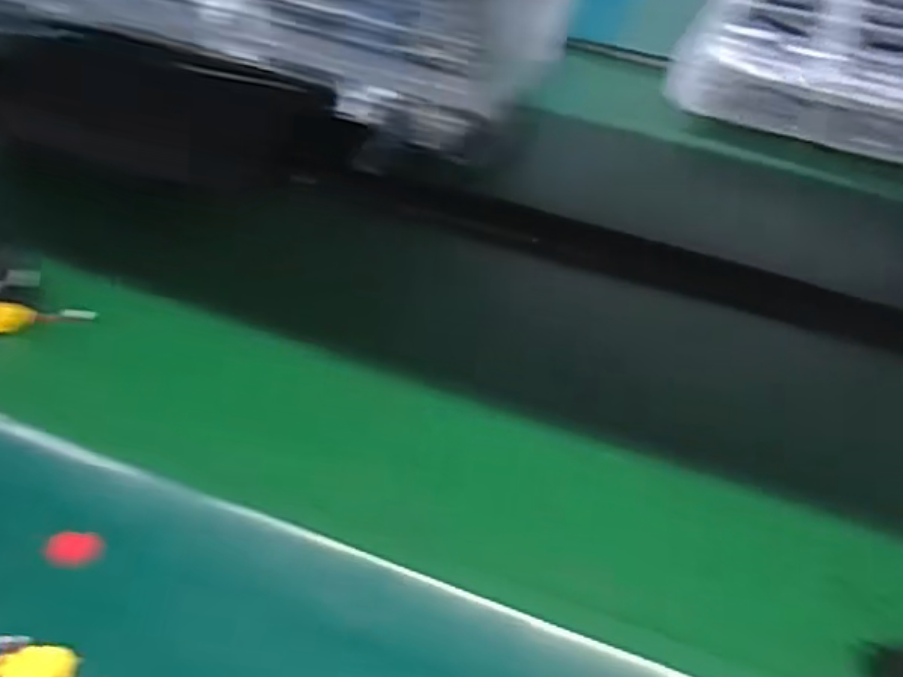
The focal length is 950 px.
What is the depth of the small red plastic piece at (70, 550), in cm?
46.6
